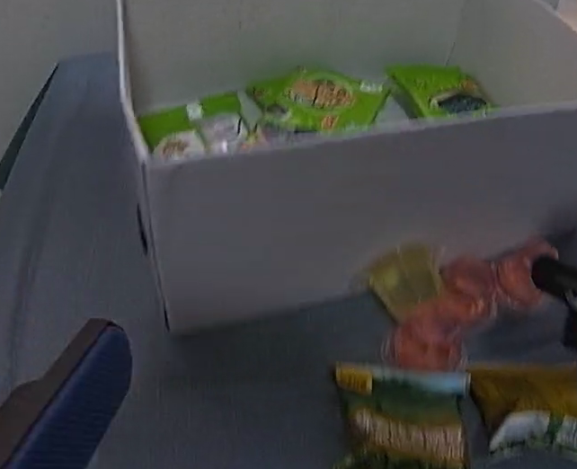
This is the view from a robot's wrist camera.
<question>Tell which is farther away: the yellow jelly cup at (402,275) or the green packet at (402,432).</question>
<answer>That's the yellow jelly cup.</answer>
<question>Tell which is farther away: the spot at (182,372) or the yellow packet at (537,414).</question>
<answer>That's the spot at (182,372).</answer>
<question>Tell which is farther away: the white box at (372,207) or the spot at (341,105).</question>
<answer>That's the spot at (341,105).</answer>
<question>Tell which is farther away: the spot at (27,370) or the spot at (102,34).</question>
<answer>That's the spot at (102,34).</answer>
